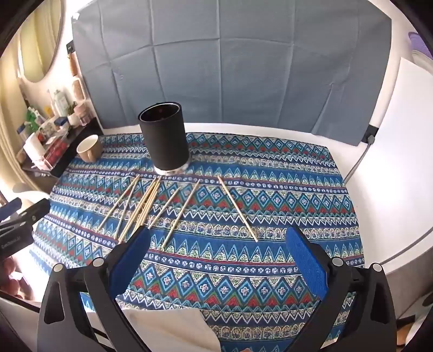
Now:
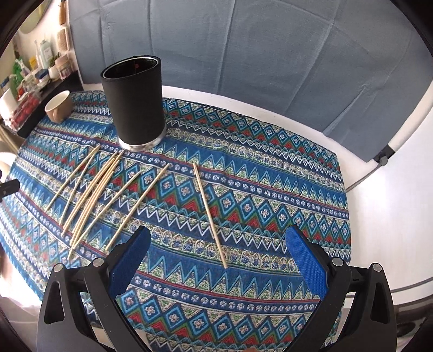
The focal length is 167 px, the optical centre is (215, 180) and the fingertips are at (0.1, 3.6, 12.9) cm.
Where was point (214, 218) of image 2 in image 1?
[241, 209]
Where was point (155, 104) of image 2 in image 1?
[181, 138]
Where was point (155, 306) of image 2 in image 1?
[208, 283]
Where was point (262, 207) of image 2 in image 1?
[273, 196]
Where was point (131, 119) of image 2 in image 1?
[166, 150]
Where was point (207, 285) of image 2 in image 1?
[246, 257]
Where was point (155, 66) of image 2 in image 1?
[179, 110]
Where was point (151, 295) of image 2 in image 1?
[204, 274]
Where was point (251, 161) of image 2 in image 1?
[258, 167]
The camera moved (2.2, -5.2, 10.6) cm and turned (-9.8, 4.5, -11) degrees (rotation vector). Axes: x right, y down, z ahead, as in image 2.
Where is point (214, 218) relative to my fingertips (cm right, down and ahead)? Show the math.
Same point in image 1: (241, 209)
Lens distortion: small
With the camera's turn undone = (241, 209) rotated by (9.8, -4.5, 11) degrees = (224, 183)
Parallax in y = 183 − 218 = -35 px
Pixels from centre = 183 − 180 = 3 px
Depth = (focal length × move down − pixels from centre × move ahead) / parallax = (167 × (-5.2) − 3 × 10.6) / (-35) = (-868.4 − 31.8) / (-35) = -900.2 / (-35) = 25.7 cm
Right of the camera = (x − centre x) × depth / focal length = (214 − 215) × 25.7 / 167 = -0.2 cm
Down from the camera = (y − centre y) × depth / focal length = (218 − 180) × 25.7 / 167 = 5.8 cm
Offset = (right, down, depth) − fingertips = (-0.2, 5.8, 25.7) − (0.1, 3.6, 12.9) = (-0.3, 2.2, 12.8) cm
Is that point where the fingertips would close? no
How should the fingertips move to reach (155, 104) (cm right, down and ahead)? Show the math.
Same point in image 1: (181, 138)
Lens distortion: too large to triangulate
Estimated depth ≈ 25.5 cm
Right of the camera ≈ -10.4 cm
Down from the camera ≈ -13.2 cm
Offset = (right, down, depth) − fingertips = (-10.4, -13.2, 25.5) − (0.1, 3.6, 12.9) = (-10.5, -16.8, 12.6) cm
Is that point where the fingertips would close? no
